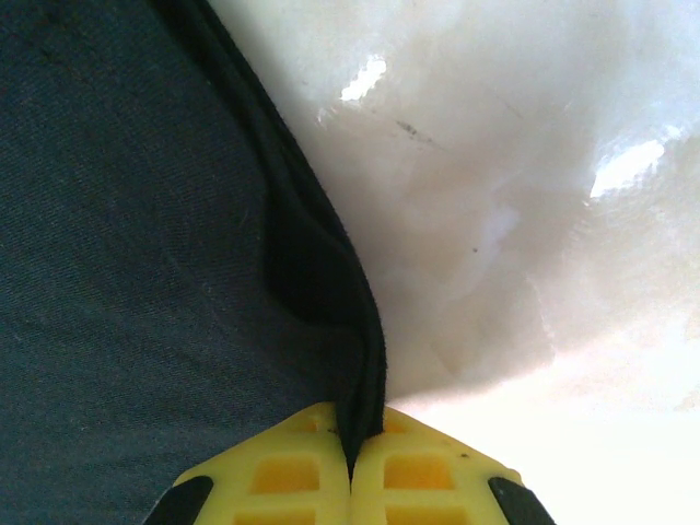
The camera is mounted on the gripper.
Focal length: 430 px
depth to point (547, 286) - 75 millimetres.
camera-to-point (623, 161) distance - 63 millimetres.
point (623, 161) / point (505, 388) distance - 50 millimetres.
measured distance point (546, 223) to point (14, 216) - 96 millimetres.
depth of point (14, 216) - 80 millimetres.
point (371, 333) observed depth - 85 millimetres.
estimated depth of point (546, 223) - 70 millimetres.
